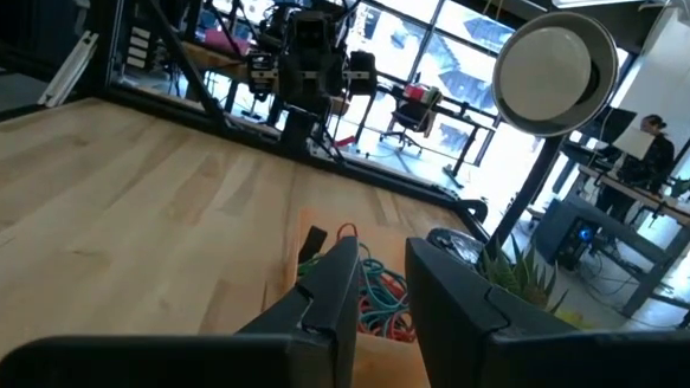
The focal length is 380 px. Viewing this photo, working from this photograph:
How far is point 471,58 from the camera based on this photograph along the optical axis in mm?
4242

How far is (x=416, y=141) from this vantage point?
4.152m

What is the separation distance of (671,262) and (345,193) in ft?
10.794

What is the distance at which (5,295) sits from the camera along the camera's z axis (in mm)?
270

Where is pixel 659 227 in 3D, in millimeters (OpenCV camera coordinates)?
(2534, 272, 3010)

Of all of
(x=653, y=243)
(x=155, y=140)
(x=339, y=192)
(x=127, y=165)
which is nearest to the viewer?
(x=127, y=165)

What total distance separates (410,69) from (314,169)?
12.602 feet

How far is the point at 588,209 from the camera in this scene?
322.2 cm

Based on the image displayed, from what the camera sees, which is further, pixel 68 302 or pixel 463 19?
pixel 463 19

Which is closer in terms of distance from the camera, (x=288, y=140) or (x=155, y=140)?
(x=155, y=140)

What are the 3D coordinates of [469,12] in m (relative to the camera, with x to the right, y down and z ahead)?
(1.357, -1.984, 4.140)

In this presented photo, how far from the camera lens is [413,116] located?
399.3 centimetres

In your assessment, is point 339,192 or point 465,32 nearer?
point 339,192

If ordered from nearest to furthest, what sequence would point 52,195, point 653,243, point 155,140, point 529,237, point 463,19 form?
point 52,195
point 155,140
point 653,243
point 529,237
point 463,19

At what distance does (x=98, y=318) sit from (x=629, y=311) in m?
3.584

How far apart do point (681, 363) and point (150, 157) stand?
59.4 centimetres

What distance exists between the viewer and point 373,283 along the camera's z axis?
34.8cm

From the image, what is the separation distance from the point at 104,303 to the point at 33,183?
193 mm

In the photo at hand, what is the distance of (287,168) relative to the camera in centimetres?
69.9

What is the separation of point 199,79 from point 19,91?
26.3cm

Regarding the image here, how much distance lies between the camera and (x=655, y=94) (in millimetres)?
3931

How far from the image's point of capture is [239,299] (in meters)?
0.347

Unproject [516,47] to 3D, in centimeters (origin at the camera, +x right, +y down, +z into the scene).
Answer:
(19.0, -16.2, 41.9)
